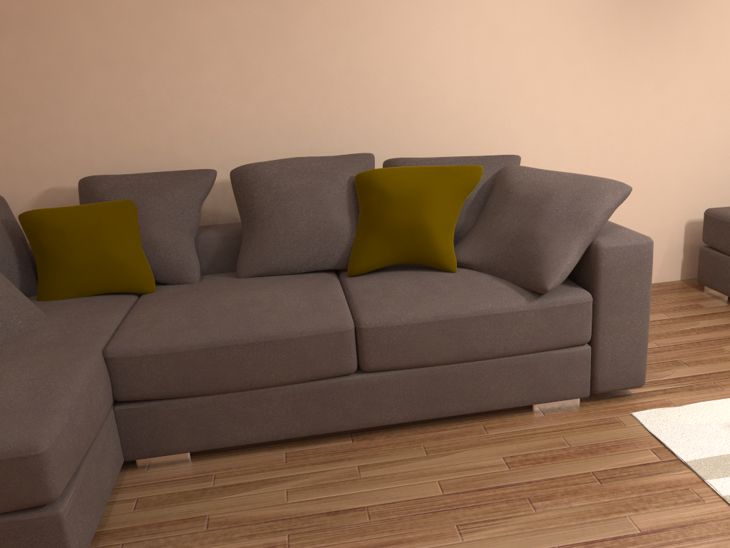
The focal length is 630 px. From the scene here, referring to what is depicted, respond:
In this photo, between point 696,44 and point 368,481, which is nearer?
point 368,481

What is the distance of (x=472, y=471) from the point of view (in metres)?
2.45

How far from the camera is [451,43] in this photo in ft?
12.2

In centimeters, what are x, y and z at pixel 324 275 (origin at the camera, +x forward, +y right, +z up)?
(319, -20, -1)

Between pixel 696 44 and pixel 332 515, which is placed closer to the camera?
pixel 332 515

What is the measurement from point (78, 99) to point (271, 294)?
67.4 inches

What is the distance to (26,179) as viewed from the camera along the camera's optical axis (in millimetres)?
3601

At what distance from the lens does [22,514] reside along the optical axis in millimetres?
1909

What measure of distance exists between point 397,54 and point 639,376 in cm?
220

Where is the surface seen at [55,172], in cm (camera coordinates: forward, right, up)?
(361, -177, 58)

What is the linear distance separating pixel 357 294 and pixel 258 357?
56 cm

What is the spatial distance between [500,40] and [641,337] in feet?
6.46

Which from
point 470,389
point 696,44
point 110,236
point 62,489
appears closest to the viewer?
point 62,489

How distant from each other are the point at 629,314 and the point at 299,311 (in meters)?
1.42

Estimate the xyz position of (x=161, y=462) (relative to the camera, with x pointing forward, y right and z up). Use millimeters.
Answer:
(2649, -853, -790)

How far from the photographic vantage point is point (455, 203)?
119 inches

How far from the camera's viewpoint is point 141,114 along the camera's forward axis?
359 centimetres

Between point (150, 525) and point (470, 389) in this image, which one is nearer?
point (150, 525)

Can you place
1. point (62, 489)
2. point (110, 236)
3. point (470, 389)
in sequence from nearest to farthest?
1. point (62, 489)
2. point (470, 389)
3. point (110, 236)

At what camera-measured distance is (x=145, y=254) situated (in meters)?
3.21

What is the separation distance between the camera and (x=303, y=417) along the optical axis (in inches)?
104

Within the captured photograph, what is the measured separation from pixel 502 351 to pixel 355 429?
2.41 feet

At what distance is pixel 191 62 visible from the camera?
140 inches
